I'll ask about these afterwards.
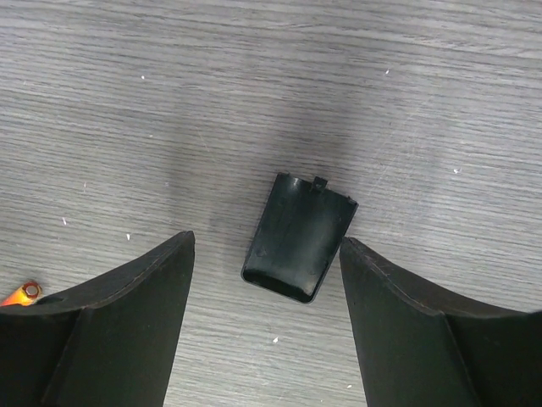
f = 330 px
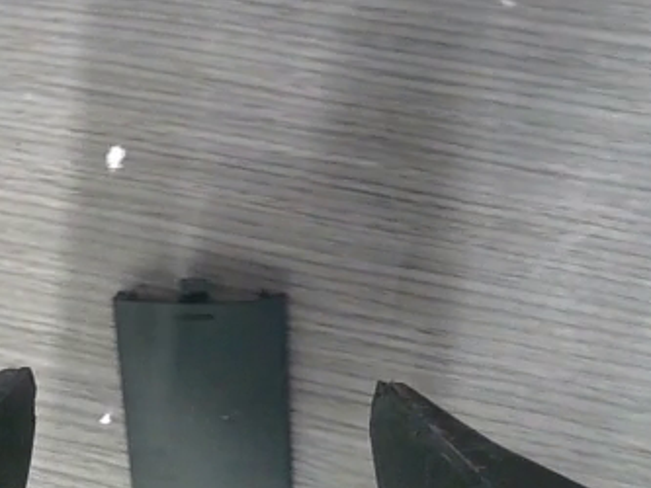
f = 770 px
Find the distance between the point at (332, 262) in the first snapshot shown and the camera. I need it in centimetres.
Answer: 16
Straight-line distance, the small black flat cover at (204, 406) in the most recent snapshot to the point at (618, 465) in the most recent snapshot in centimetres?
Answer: 9
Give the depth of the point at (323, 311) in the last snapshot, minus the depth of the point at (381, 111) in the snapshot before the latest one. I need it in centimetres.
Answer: 2
